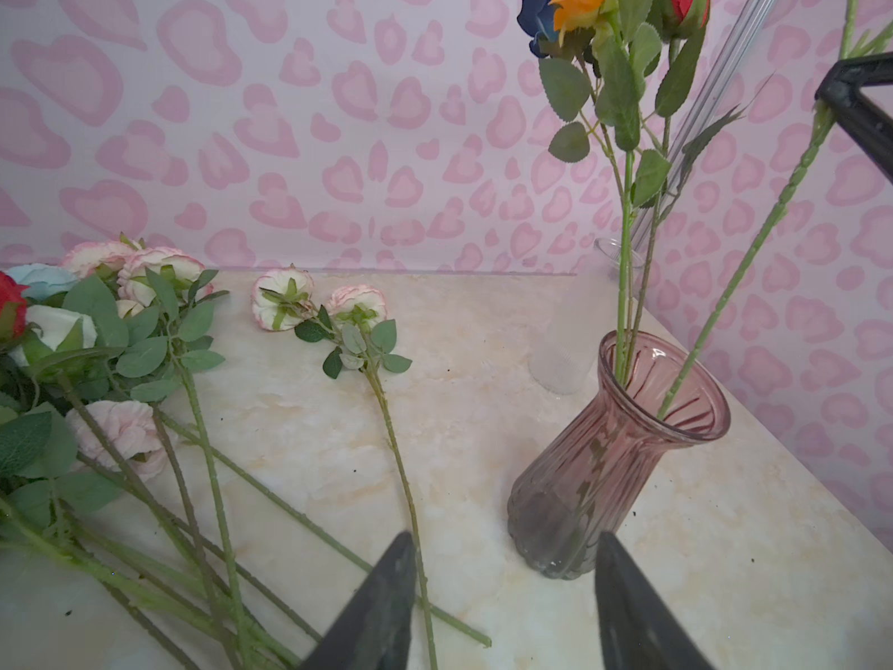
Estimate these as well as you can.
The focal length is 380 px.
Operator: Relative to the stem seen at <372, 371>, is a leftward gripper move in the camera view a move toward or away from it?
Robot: toward
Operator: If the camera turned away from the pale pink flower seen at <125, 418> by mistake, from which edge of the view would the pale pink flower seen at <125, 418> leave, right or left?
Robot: left
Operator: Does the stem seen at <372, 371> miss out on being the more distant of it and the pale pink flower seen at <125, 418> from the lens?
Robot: no
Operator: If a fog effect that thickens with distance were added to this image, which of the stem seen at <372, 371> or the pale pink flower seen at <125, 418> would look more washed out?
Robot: the stem
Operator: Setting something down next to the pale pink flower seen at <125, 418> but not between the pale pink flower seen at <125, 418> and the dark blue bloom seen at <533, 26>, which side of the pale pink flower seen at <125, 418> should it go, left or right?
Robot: left
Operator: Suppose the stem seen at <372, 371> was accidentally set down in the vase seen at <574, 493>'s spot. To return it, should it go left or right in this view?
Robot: left
